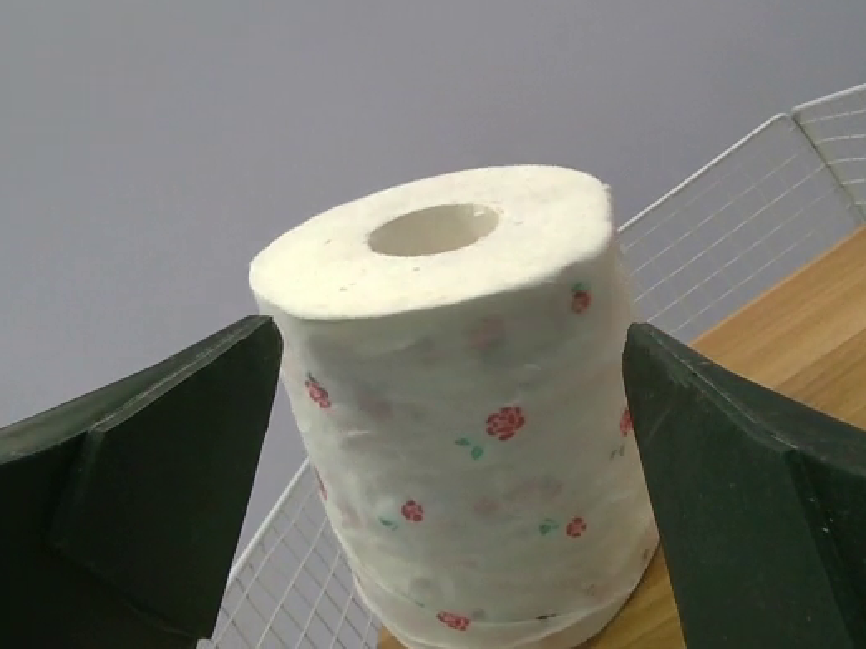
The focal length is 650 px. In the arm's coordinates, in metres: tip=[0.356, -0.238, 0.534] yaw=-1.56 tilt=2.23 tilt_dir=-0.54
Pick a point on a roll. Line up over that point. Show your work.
Roll: pixel (452, 309)
Where the gripper would land: (467, 384)
Gap right in the picture ≈ 0.008 m, ignoring height (the point only appears left of the landing spot because of the viewpoint)
Gap up in the picture ≈ -0.010 m, ignoring height (the point only appears above the landing spot because of the viewpoint)
Picture right, in the arm's axes = (cos(yaw), sin(yaw)) = (cos(-1.56), sin(-1.56)) = (0.011, -1.000)
Picture up, in the arm's axes = (-sin(yaw), cos(yaw)) = (1.000, 0.011)
Move = gap right × picture right + gap up × picture up = 0.008 × (0.011, -1.000) + (-0.010) × (1.000, 0.011) = (-0.010, -0.008) m
Goal = tip + move = (0.356, -0.238) + (-0.010, -0.008) = (0.346, -0.246) m
Length of the move = √((-0.010)² + (-0.008)²) = 0.013 m
Already lined up (within 0.02 m)? 0.013 < 0.02, so yes
